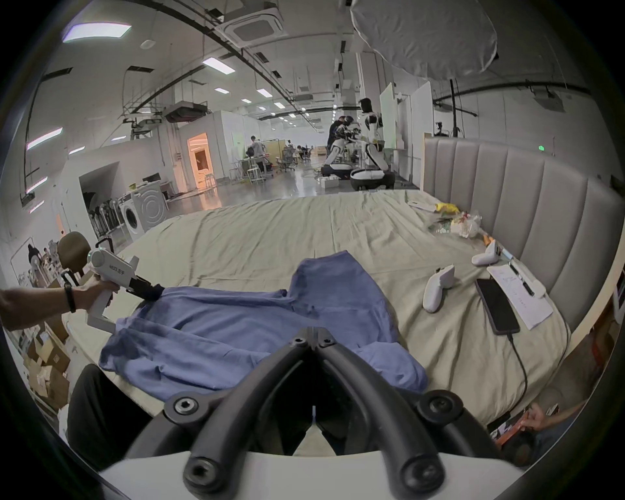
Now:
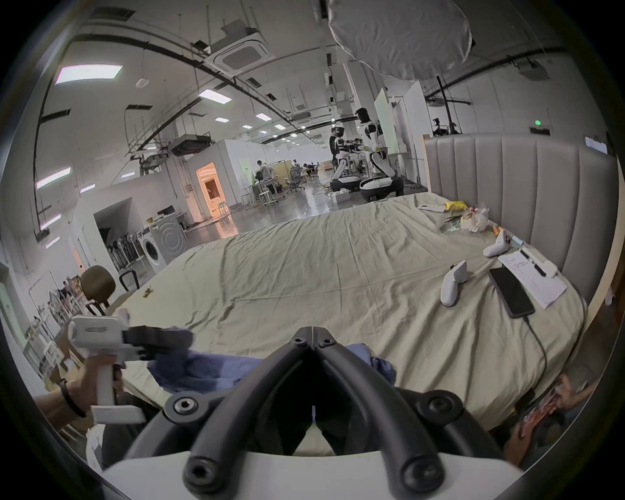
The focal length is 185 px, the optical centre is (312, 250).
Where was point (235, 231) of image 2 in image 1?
[218, 205]
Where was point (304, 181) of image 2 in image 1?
[295, 163]
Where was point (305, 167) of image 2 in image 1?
[298, 149]
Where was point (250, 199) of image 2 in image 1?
[238, 174]
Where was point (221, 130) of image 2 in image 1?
[219, 100]
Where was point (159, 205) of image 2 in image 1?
[145, 172]
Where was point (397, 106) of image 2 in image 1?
[402, 103]
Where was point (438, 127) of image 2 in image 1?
[440, 131]
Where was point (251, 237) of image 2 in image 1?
[230, 212]
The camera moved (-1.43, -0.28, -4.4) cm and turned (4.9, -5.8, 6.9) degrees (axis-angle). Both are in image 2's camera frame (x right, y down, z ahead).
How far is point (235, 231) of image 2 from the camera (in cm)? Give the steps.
Match in image 1: (218, 205)
Lens distortion: too large to triangulate
Depth ~ 387.7 cm
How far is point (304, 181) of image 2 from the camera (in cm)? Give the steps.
Match in image 1: (295, 163)
Lens distortion: too large to triangulate
Depth ~ 685.7 cm
